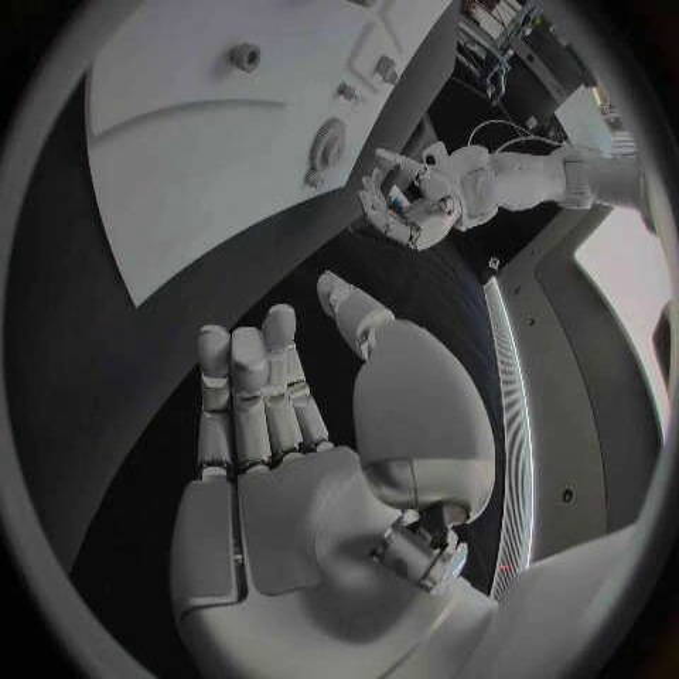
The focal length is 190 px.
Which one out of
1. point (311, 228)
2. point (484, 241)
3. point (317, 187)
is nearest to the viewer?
point (317, 187)

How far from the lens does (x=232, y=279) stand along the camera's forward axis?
230 millimetres

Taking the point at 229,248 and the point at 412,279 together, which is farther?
the point at 412,279

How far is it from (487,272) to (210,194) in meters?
3.082

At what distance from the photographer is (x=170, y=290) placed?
0.461 ft

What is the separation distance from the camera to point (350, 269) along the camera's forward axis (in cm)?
90.7

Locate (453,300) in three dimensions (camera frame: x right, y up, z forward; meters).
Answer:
(1.026, 0.264, 1.447)

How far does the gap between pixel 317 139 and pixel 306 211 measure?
137 mm

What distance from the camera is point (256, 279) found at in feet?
0.949

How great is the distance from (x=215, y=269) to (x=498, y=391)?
252.8 cm

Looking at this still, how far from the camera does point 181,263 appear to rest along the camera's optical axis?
0.124 metres

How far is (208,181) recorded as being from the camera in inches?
4.01

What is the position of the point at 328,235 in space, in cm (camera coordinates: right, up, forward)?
(-1.3, 21.7, 47.5)

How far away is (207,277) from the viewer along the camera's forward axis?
0.183 metres

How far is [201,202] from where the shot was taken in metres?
0.109

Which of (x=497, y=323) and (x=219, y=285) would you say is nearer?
(x=219, y=285)

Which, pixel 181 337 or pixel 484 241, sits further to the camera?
pixel 484 241

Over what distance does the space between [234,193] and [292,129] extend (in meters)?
0.072

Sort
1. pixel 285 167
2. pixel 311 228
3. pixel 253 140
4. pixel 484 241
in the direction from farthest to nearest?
1. pixel 484 241
2. pixel 311 228
3. pixel 285 167
4. pixel 253 140

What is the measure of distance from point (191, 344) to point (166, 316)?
71 mm

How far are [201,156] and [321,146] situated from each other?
0.443ft

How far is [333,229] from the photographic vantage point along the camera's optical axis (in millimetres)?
480

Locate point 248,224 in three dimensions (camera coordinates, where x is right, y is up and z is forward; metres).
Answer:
(-0.090, 0.096, 0.176)
